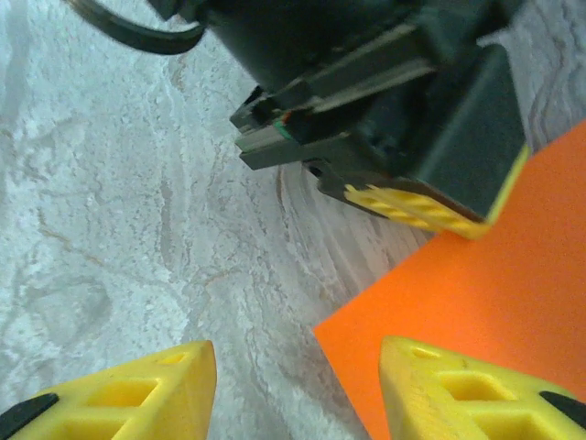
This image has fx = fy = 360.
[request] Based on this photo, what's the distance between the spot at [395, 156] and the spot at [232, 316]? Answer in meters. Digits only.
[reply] 0.099
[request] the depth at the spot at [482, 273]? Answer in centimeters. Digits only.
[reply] 15.3
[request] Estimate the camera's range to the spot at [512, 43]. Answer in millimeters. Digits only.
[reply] 221
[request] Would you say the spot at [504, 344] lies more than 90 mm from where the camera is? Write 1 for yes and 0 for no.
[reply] 1
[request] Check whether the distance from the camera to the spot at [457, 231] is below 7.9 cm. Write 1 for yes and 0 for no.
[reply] 0
